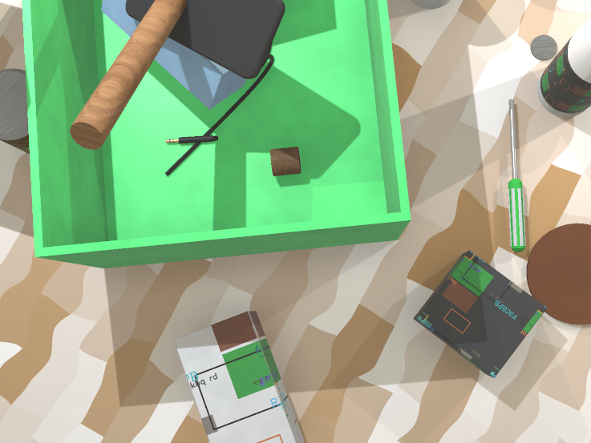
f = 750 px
> So how far away from us is the screwdriver at (516, 194) in this picture? A rough figure will do.
Approximately 73 cm
> How far from the camera would you say the coin at (544, 47) is? A rough figure will do.
Approximately 76 cm
> Estimate depth: pixel (208, 146). A rough figure will do.
Approximately 77 cm
> is the camera less than 130 cm away from the phone at (221, 23)
Reply YES or NO.
YES
> In the actual world, the coaster at (572, 273) is how far from pixel (101, 14)? A rough figure will do.
Approximately 55 cm
> Depth reading at the coaster at (572, 273)? A rough figure will do.
Approximately 73 cm
> Tell me how far into the scene pixel (566, 258) sits, measured from the camera. A rough figure will do.
Approximately 73 cm
> does pixel (99, 272) exceed 170 cm in distance from the camera
Reply YES or NO.
NO
